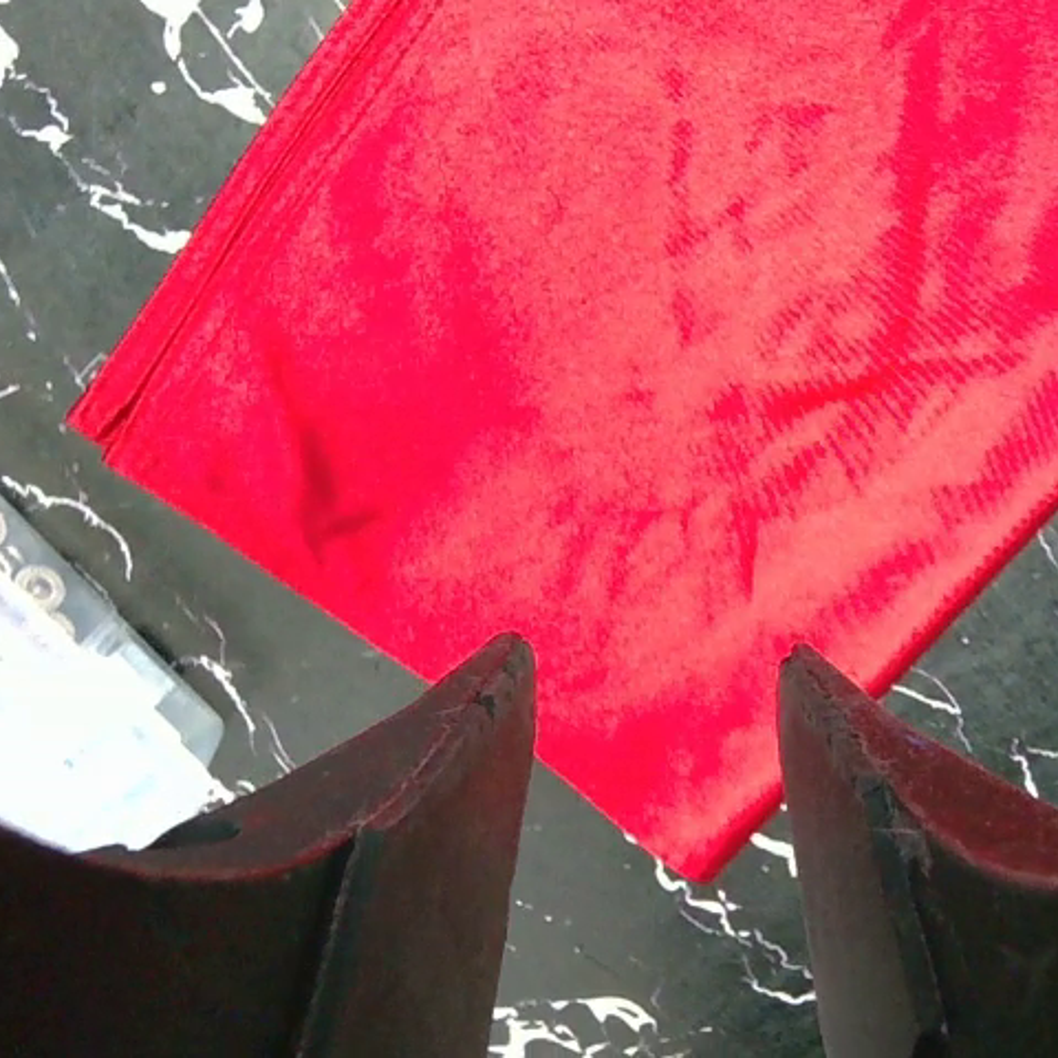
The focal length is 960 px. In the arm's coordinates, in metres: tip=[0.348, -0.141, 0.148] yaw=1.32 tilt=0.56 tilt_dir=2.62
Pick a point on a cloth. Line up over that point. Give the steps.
Cloth: pixel (679, 303)
Going straight down, the gripper lands at: (580, 449)
Offset right in the picture: about 0.028 m
Offset up in the picture: about 0.040 m
Picture right, in the arm's axes = (cos(yaw), sin(yaw)) = (cos(1.32), sin(1.32)) = (0.248, 0.969)
Picture up, in the arm's axes = (-sin(yaw), cos(yaw)) = (-0.969, 0.248)
Move = offset right * picture right + offset up * picture up = 0.028 * (0.248, 0.969) + 0.040 * (-0.969, 0.248) = (-0.032, 0.037) m
Target = tip + move = (0.348, -0.141) + (-0.032, 0.037) = (0.316, -0.104) m
Distance to move = sqrt((-0.032)^2 + 0.037^2) = 0.049 m
Lined up to begin with (within 0.02 m)? 0.049 >= 0.02, so no
